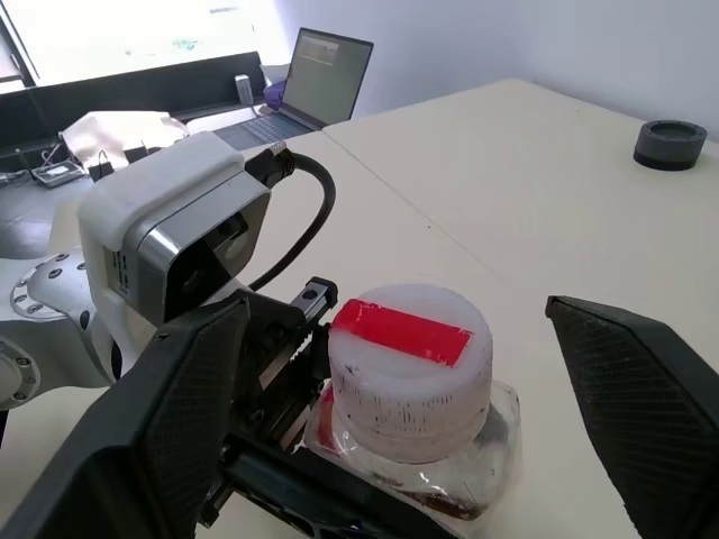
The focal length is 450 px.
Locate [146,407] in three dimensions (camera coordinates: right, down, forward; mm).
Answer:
(-29, 19, 61)

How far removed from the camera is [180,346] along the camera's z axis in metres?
0.07

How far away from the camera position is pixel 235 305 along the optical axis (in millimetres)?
95

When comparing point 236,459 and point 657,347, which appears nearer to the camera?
point 657,347

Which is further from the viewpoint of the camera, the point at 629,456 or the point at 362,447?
the point at 362,447

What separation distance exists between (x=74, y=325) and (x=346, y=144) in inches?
19.94

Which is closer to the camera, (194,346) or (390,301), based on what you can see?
(194,346)

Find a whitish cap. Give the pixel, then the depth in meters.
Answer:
[408, 348], 0.100 meters

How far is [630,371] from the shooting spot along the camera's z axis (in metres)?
0.07

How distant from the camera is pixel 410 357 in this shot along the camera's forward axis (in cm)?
9.9

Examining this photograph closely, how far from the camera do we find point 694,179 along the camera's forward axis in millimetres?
475

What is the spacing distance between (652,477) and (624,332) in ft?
0.07

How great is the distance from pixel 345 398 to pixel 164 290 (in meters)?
0.05

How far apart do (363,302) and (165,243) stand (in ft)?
0.17

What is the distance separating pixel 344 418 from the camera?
0.358ft

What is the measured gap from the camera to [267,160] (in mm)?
153

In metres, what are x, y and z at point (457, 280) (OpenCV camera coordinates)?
(0.090, 0.009, 0.383)

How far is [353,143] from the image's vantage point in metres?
0.64
